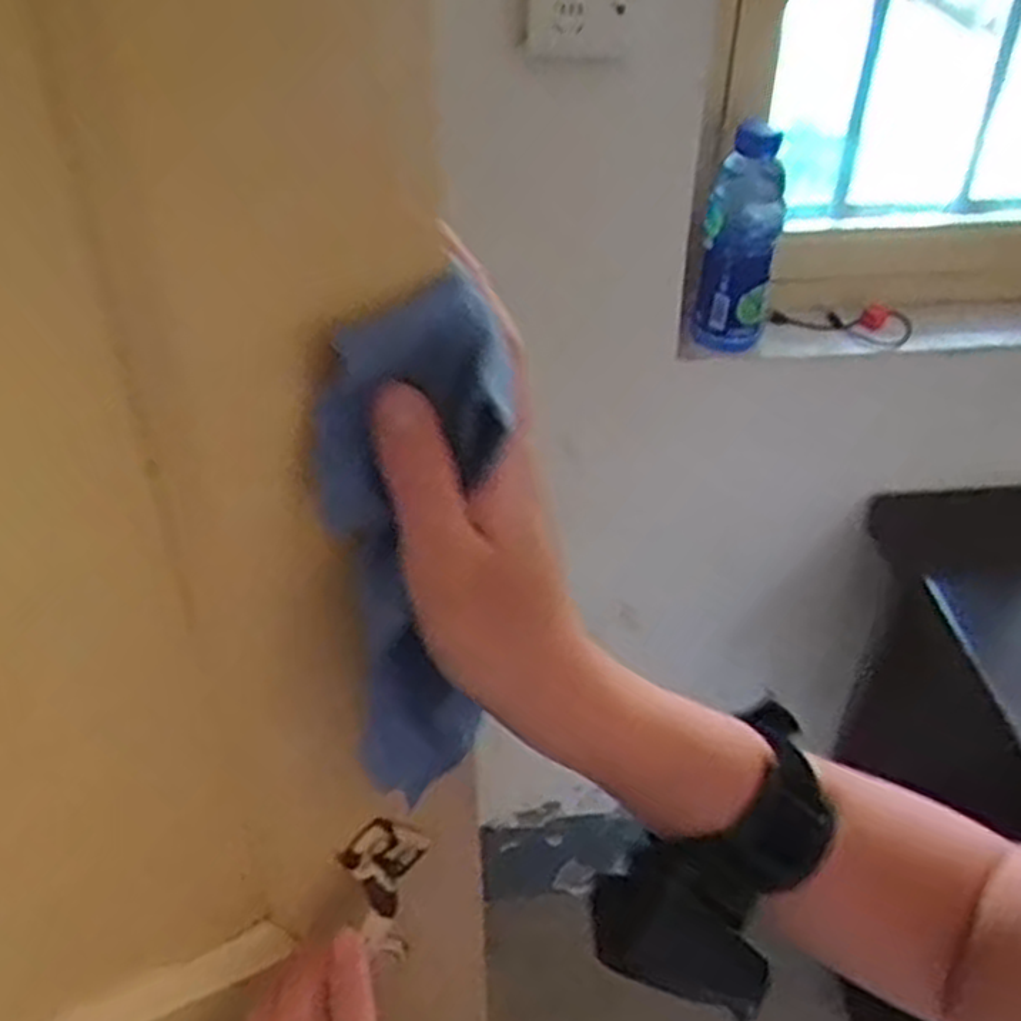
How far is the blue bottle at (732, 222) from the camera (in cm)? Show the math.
Edge pixels: (761, 120), (720, 353)
Actual size: about 21.4 cm
Size in pixels = sqrt((761 - 720)^2 + (353 - 120)^2) = 237 px
Focal length: about 1040 px
Distance from the camera = focal length * actual size / size in pixels = 1040 * 21.4 / 237 = 93.9 cm
